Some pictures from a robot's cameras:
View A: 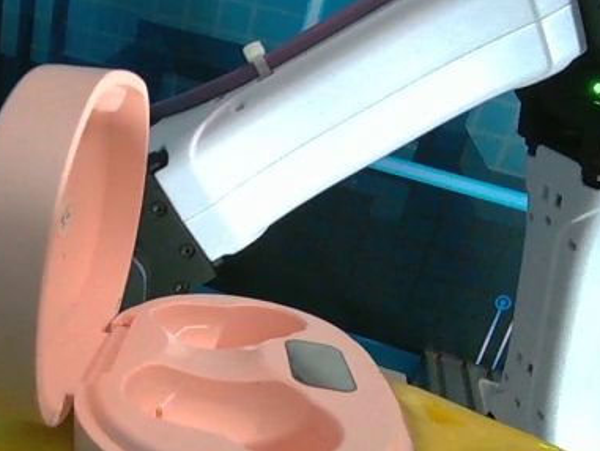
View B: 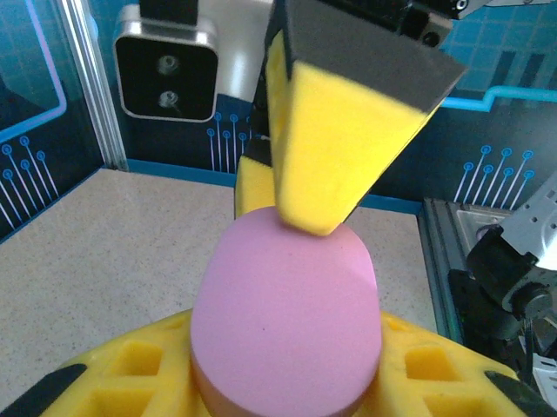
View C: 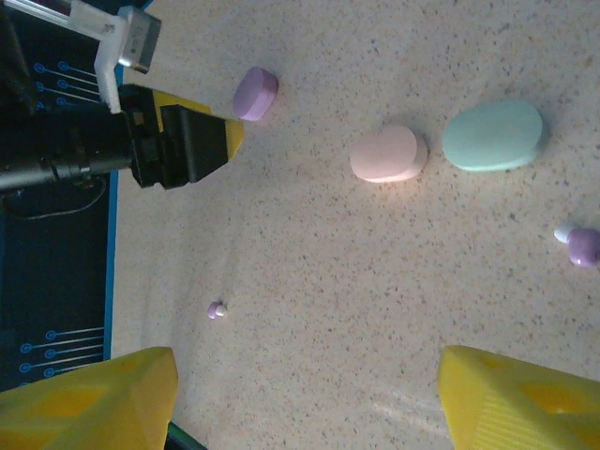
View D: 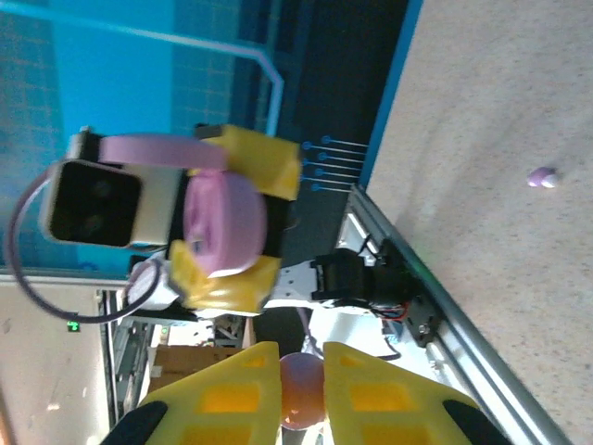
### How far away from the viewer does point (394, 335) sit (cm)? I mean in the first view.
75.8 centimetres from the camera.

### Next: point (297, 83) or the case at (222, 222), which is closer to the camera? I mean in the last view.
That's the case at (222, 222).

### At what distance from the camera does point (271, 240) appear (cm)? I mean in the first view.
73.9 centimetres.

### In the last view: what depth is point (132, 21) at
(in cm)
Around 61.3 centimetres.

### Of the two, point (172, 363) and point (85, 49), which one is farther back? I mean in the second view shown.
Farther: point (85, 49)

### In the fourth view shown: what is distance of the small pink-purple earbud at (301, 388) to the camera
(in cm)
The depth is 8.8 centimetres.

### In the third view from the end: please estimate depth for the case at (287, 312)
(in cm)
I'd estimate 7.0 centimetres.

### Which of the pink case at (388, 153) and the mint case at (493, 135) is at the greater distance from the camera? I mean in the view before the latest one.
I'd go with the pink case.

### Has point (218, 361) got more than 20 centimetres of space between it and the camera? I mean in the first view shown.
no

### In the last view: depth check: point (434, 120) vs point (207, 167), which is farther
That would be point (434, 120).

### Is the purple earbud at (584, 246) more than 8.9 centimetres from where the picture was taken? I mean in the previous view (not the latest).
yes

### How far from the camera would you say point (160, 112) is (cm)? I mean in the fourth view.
Point (160, 112) sits about 69.0 centimetres away.

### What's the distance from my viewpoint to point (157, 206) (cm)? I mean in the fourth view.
Its depth is about 21.7 centimetres.

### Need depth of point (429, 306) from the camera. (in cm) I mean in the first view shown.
I'd estimate 73.9 centimetres.

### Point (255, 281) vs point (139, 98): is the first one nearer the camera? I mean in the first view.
no

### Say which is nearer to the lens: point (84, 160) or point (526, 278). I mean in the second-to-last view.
Point (526, 278) sits closer.

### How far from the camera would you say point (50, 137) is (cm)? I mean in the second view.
The depth is 66.0 centimetres.

